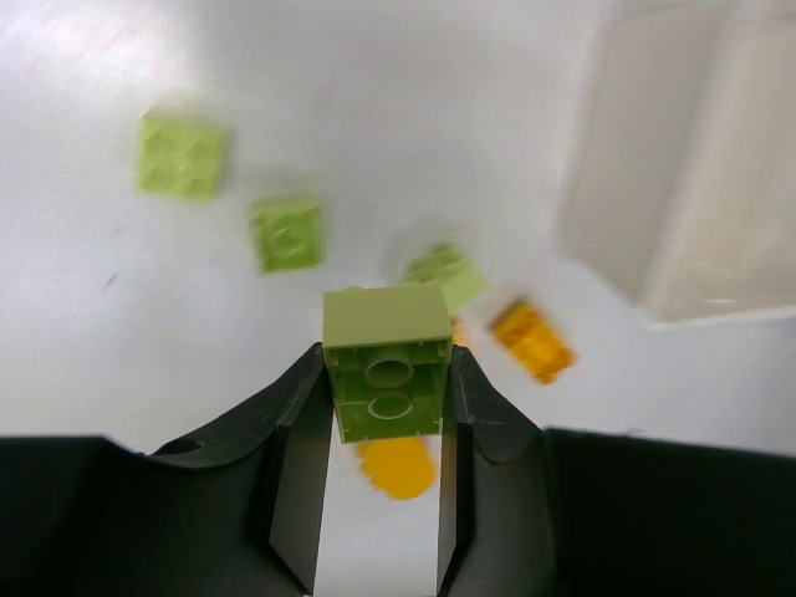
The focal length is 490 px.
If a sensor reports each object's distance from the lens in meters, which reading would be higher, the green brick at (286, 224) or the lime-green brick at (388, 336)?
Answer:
The green brick.
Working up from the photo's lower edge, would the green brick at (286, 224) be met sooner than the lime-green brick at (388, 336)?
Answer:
No.
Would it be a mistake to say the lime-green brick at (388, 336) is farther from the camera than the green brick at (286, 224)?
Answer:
Yes.
